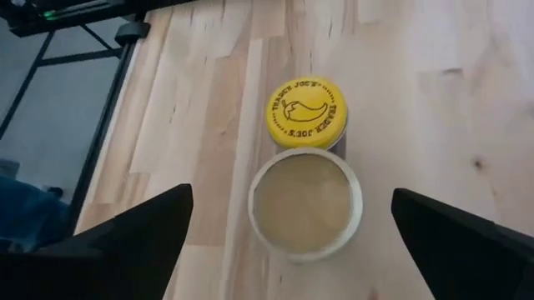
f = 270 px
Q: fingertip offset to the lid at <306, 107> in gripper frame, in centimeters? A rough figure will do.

1 centimeter right, 3 centimeters up, 6 centimeters forward

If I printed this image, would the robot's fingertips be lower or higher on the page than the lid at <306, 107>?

lower

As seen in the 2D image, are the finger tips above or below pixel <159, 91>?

below

